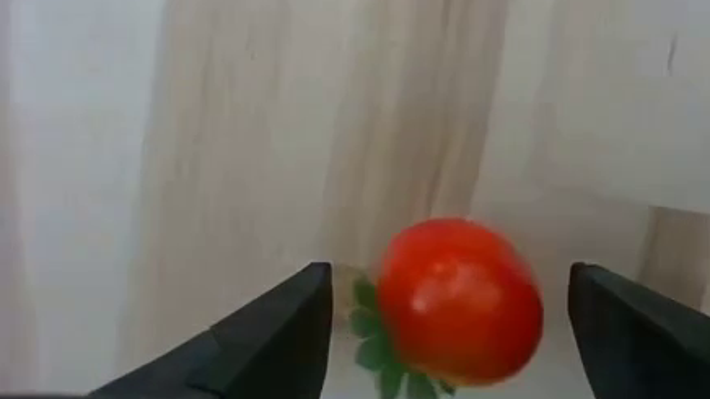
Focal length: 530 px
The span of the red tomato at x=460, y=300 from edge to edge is 2.8 centimeters.
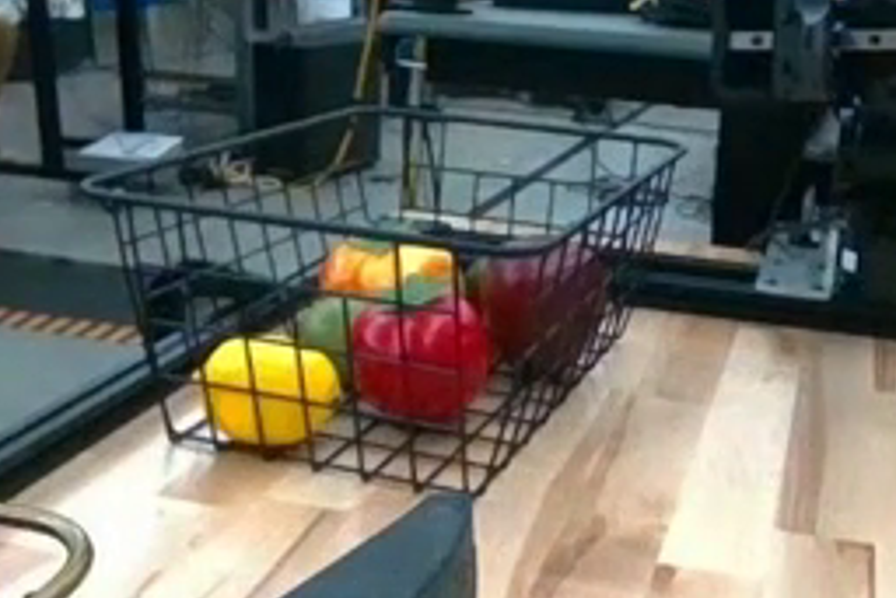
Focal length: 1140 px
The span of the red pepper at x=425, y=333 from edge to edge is 6.6 centimeters.
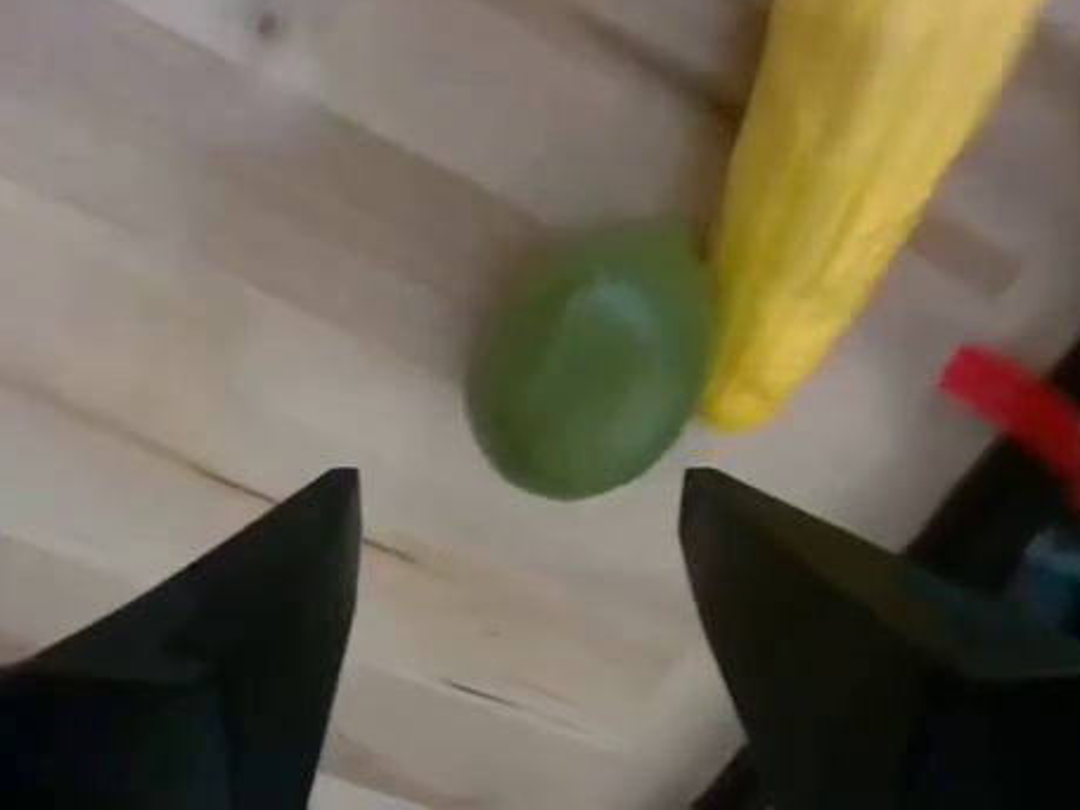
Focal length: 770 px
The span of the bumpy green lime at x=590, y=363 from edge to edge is 5.5 centimeters.
